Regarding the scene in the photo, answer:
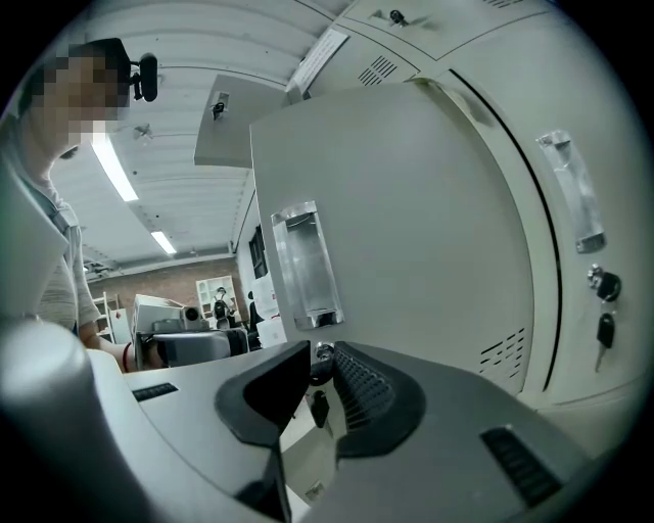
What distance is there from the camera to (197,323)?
0.542 feet

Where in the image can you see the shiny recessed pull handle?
(304,269)

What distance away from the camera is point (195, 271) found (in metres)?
3.779

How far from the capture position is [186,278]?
141.91 inches

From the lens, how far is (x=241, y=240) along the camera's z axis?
3826 mm

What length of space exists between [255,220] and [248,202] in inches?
22.40

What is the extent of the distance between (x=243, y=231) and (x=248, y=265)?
3.112 feet

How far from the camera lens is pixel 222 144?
0.704 ft

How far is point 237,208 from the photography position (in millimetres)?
2802

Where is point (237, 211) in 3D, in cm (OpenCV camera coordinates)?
(-181.3, -117.4, 291.4)

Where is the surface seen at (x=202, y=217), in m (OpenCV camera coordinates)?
(-2.437, -1.023, 2.578)

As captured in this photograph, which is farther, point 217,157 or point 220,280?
point 220,280

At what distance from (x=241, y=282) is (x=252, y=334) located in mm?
2724

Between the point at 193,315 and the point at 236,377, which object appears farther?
the point at 193,315

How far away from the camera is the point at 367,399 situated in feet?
0.212

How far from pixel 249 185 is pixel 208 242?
105.29 inches

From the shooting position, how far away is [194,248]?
367.7 centimetres

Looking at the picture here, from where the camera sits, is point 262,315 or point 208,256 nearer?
point 262,315
